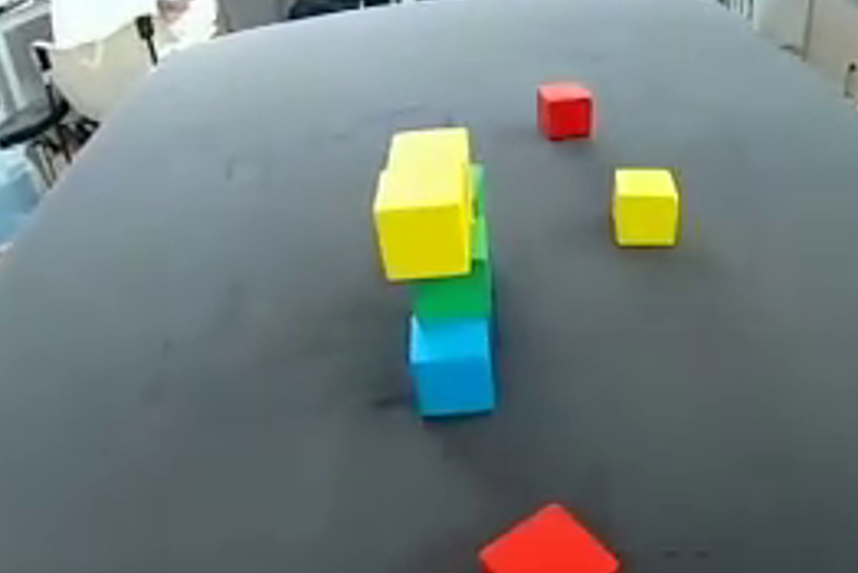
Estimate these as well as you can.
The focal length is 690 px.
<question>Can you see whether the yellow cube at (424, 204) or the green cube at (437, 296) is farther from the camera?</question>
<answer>the green cube</answer>
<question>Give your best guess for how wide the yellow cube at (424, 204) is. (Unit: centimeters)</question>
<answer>3 centimeters</answer>
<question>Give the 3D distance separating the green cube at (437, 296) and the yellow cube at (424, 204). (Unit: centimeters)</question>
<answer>5 centimeters</answer>
